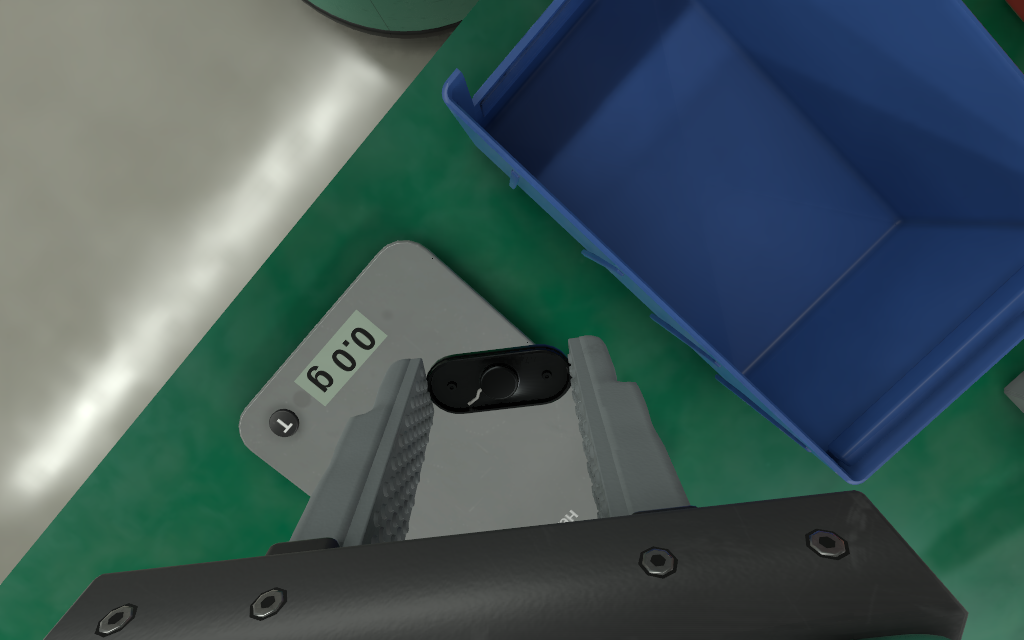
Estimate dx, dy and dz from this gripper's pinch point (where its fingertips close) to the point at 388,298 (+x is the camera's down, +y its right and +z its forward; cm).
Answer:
(-3.0, -6.9, 15.1)

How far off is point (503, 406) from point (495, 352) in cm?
1.8

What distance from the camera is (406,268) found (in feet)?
1.023

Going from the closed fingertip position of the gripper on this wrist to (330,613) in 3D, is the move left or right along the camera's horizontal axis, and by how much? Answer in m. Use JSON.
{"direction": "left", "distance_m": 0.019}

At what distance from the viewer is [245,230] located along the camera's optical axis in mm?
1050

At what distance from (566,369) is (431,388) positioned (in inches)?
1.63

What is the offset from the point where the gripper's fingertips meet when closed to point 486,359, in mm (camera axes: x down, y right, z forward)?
(-5, -4, -5)

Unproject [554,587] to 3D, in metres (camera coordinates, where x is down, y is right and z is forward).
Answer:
(0.033, 0.005, 0.066)

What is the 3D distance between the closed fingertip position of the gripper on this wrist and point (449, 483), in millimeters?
199

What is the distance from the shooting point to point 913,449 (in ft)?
1.174

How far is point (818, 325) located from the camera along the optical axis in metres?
0.318

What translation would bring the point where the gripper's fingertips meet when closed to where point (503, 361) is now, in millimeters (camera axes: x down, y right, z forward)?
(-5, 1, -5)

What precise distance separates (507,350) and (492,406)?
0.065 ft

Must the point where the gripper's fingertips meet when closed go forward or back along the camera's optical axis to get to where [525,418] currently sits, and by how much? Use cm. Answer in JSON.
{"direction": "forward", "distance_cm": 16.7}

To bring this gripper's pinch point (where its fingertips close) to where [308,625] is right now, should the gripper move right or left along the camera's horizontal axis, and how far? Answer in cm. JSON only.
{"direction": "left", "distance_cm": 2.1}

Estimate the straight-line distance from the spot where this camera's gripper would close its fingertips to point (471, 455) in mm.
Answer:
186

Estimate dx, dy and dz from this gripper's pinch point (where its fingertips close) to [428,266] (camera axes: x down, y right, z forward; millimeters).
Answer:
(-48, -45, 148)

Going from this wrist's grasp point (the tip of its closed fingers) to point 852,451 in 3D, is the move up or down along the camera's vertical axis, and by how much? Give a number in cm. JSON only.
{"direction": "down", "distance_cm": 4.0}

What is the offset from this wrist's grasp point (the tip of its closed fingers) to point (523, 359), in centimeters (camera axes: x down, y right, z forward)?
(-0.5, 0.7, -0.5)

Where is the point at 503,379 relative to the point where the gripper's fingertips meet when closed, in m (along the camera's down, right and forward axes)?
(0.001, 0.001, -0.005)
